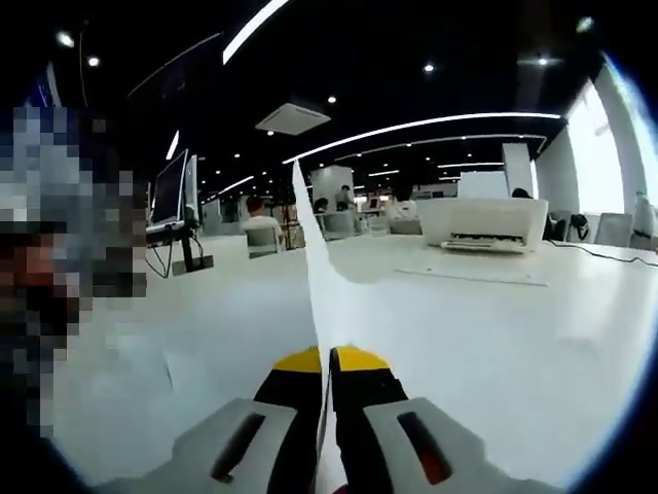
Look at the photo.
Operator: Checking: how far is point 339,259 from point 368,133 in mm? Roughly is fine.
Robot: about 4186 mm
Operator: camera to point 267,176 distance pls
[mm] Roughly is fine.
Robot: about 5034 mm
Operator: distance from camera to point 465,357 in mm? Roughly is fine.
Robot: about 127 mm
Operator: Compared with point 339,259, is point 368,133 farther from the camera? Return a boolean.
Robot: true
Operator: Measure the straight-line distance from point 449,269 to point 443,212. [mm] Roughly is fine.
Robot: about 279 mm
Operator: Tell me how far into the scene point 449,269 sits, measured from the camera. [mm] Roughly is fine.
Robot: about 365 mm
